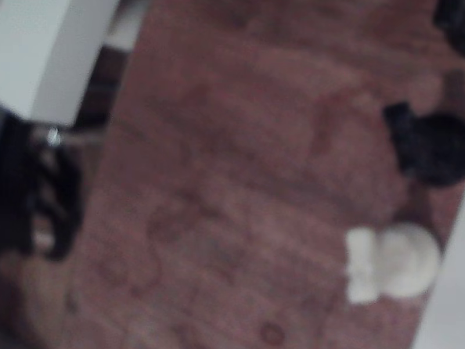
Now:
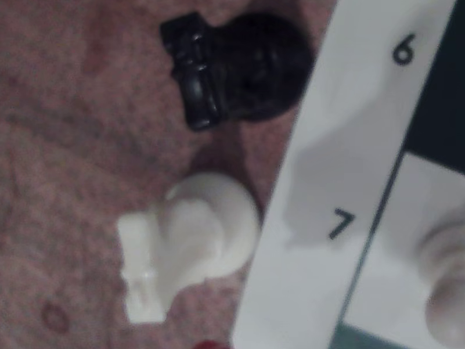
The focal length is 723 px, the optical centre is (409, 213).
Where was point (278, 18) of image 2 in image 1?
[455, 119]
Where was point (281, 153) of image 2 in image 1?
[457, 210]
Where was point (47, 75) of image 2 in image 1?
[282, 153]
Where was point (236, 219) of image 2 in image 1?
[425, 254]
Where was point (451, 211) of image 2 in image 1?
out of view
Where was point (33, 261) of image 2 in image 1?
[259, 291]
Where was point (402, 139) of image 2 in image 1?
out of view
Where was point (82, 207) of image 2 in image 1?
[306, 249]
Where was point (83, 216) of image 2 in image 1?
[306, 256]
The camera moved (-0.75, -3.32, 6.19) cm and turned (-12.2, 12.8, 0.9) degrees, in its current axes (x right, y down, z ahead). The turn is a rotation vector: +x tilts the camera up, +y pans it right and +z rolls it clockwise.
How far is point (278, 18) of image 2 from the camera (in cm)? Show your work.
In image 1: (455, 119)
Lens distortion: too large to triangulate
Depth: about 13.3 cm
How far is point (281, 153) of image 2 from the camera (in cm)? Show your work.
In image 1: (457, 210)
Lens distortion: small
Corrected for the turn = (457, 210) rotated by (12.2, -12.8, -0.9) degrees = (292, 53)
Shift in y = 53 - 153 = -100 px
Pixels from centre = 53 - 213 = -160 px
Depth = (focal length * move down - pixels from centre * move ahead) / shift = (723 * (-3.32) - (-160) * 6.19) / (-100) = (-2400.36 - (-990.4)) / (-100) = -1409.96 / (-100) = 14.1 cm
